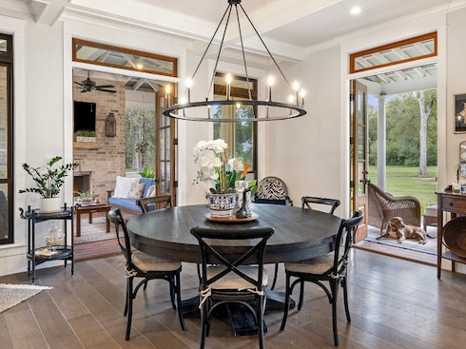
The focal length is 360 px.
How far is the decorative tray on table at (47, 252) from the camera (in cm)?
374.0
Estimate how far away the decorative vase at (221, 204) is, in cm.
279.3
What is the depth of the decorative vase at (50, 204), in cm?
369.1
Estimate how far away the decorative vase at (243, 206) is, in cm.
277.0
